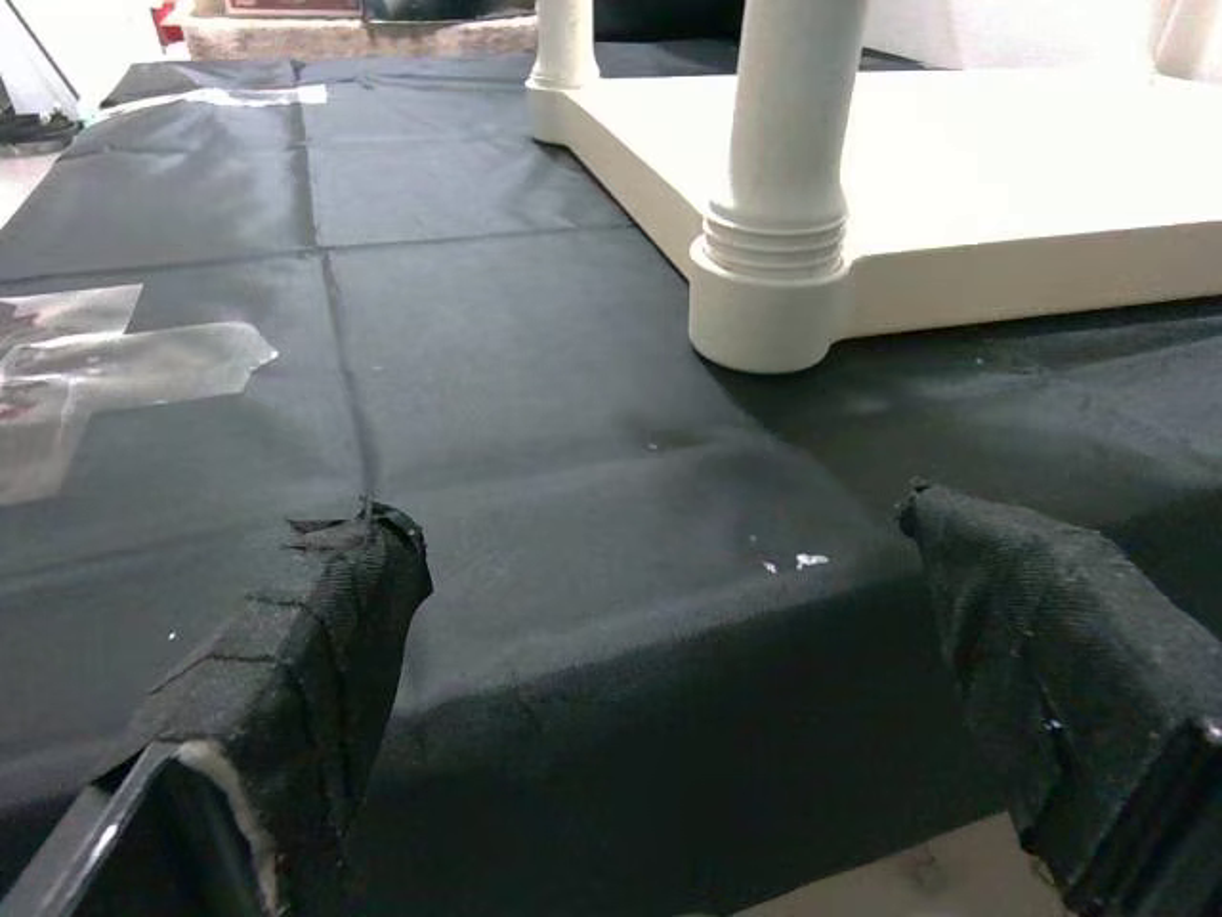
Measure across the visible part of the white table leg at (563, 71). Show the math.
True span ≈ 4.2 cm
Edges: (533, 71), (598, 71)
Apparent span = 598 - 533 = 65 px
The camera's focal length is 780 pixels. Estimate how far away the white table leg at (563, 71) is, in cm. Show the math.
Distance = focal length · true span / apparent span = 780 · 4.2 / 65 = 50.4 cm
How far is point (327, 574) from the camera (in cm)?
8.0
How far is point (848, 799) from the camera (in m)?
0.204
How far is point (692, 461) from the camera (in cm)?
23.4
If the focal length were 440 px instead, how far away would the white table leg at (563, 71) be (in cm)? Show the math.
Distance = focal length · true span / apparent span = 440 · 4.2 / 65 = 28.4 cm
